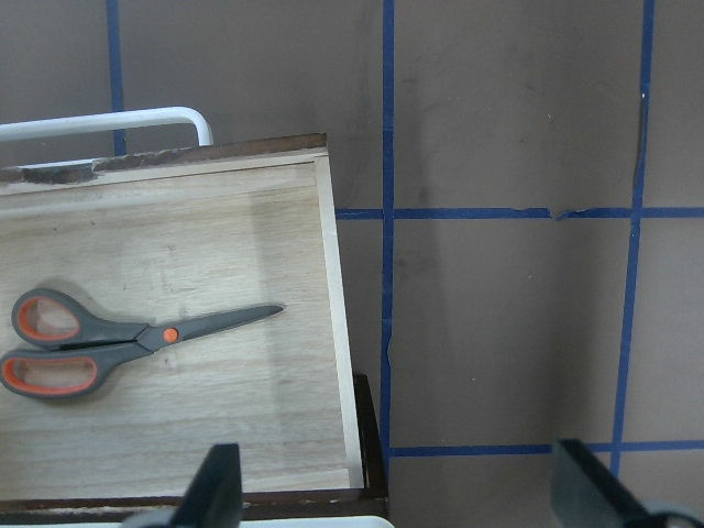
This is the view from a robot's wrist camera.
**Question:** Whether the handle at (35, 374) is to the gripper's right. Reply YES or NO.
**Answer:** NO

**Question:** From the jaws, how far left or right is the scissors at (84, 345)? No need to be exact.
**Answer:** 205 mm to the left

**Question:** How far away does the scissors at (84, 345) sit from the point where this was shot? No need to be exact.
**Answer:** 361 mm

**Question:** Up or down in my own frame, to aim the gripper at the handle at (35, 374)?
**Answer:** down

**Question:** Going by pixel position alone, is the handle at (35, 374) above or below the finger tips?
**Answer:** above

